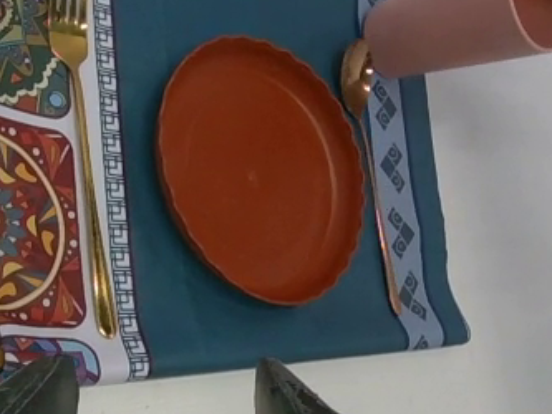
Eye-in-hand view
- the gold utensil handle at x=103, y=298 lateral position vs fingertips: Left: 0.040 m
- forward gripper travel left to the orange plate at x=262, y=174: 0.255 m
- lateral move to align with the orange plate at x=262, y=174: Right: 0.054 m
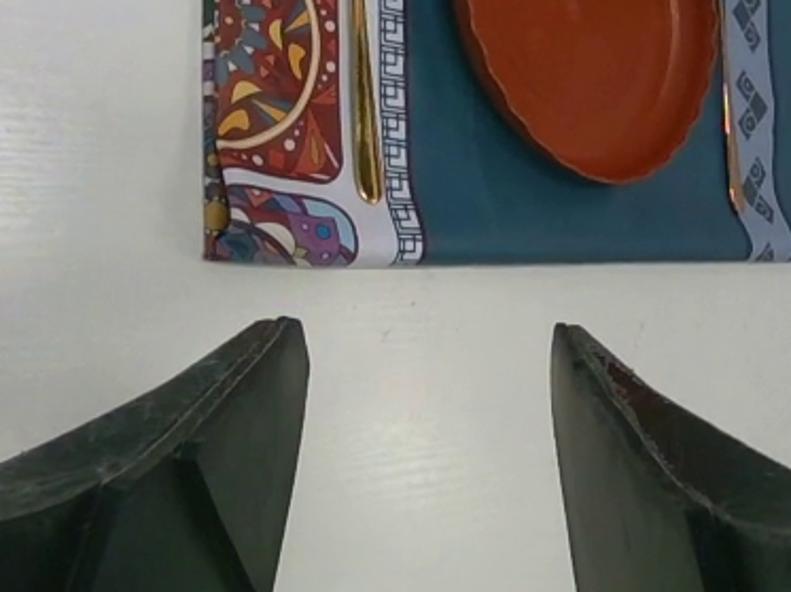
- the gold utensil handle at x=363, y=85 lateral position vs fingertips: Left: 0.031 m
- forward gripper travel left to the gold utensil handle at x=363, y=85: 0.165 m
